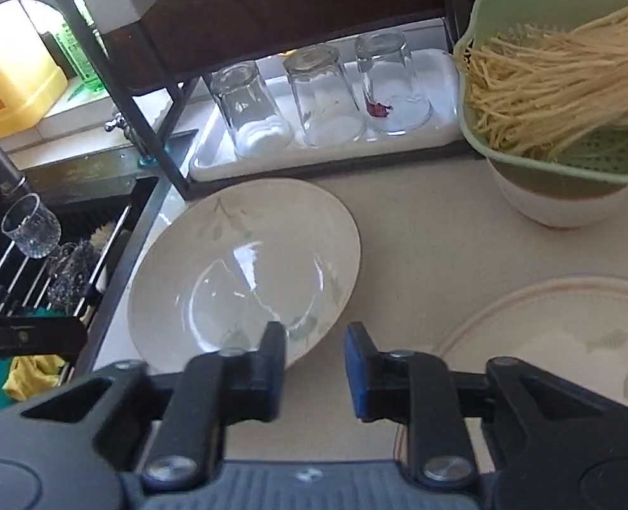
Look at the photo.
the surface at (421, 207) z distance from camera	14.5 inches.
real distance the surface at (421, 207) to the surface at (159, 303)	8.9 inches.
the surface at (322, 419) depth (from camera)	11.2 inches.
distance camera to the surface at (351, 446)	10.6 inches.
